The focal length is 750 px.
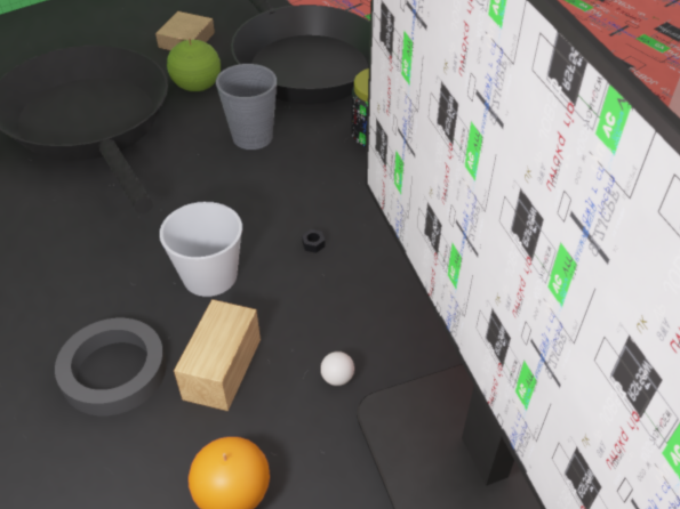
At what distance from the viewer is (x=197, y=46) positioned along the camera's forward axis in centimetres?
112.3

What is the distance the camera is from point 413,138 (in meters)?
0.647

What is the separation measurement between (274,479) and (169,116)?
60.0cm

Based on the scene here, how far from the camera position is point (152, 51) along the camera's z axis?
123.8 cm

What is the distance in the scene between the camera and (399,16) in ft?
1.994

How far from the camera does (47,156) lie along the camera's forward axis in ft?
3.469

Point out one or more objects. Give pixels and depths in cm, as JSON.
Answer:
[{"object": "ball", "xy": [337, 369], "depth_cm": 78.6}, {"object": "block", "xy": [218, 355], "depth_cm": 77.1}, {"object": "cup", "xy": [204, 240], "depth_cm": 91.5}, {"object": "pan", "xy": [302, 46], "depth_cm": 124.8}]

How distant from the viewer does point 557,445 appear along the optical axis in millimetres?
520

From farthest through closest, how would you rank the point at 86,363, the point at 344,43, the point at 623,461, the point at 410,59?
the point at 344,43 > the point at 86,363 > the point at 410,59 > the point at 623,461

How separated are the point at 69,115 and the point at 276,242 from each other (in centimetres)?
39.6

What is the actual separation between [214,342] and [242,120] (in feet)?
1.205

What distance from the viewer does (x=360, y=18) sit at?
1235mm

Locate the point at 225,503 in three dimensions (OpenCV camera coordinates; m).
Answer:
(-0.100, 0.220, 0.672)

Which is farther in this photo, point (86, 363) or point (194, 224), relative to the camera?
point (194, 224)

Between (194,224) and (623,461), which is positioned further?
(194,224)

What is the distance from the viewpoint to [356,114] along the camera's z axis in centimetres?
104.6

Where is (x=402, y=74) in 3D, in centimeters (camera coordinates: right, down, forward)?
(5.3, -15.3, 63.3)

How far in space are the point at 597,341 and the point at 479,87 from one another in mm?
187
